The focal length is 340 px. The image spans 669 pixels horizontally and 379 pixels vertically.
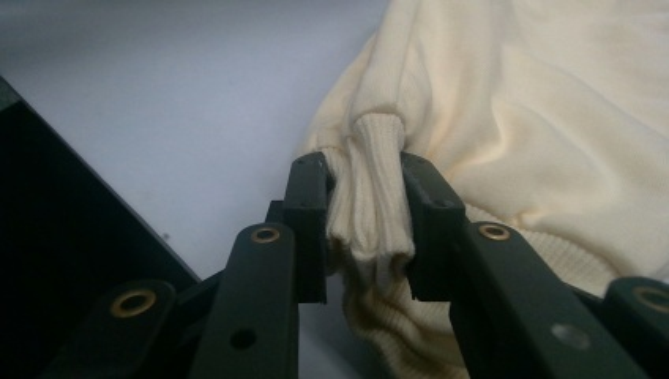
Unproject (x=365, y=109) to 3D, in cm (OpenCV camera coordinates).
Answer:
(0.9, -2.4, 10.4)

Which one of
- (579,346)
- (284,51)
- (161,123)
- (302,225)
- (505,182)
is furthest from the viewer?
(284,51)

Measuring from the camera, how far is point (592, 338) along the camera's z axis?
4.6 centimetres

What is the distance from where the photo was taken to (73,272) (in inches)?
4.51

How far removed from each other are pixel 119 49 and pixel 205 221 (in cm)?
12.1

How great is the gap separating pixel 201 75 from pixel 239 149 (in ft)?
0.18

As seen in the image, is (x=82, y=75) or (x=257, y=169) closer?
(x=257, y=169)

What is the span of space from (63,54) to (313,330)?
187mm

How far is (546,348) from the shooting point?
4.5 centimetres

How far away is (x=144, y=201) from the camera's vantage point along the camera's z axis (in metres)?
0.13

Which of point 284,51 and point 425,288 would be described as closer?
point 425,288

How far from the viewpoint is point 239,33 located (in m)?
0.19

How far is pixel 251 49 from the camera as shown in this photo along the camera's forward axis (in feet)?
0.60

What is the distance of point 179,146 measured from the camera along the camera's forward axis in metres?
0.14

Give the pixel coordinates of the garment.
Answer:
(553, 95)

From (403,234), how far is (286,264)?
0.03 meters

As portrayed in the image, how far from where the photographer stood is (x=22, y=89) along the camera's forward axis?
159mm

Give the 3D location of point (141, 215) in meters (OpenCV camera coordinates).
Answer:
(-0.070, 0.010, 0.125)
